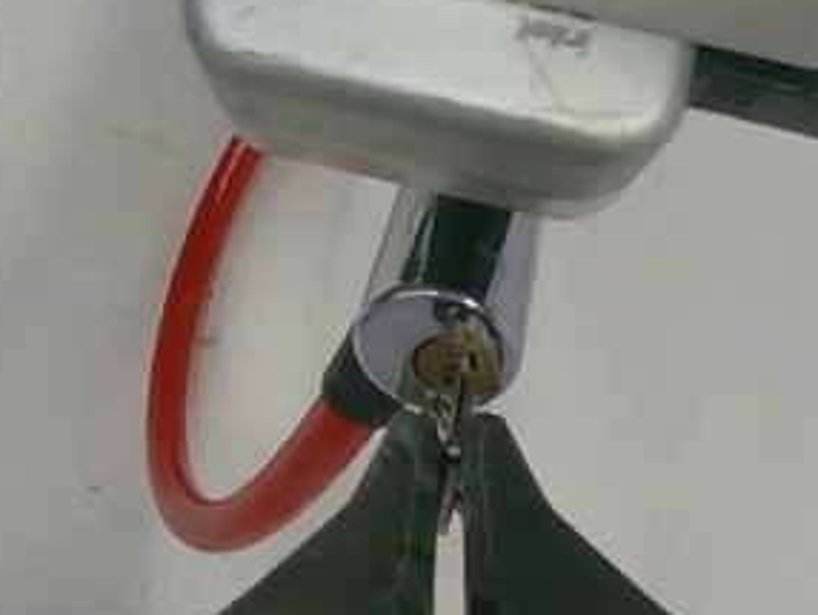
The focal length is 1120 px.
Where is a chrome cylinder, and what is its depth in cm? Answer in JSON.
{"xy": [456, 261], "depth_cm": 15.4}
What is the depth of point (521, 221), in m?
0.163
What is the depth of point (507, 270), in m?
0.158
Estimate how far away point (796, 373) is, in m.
0.508
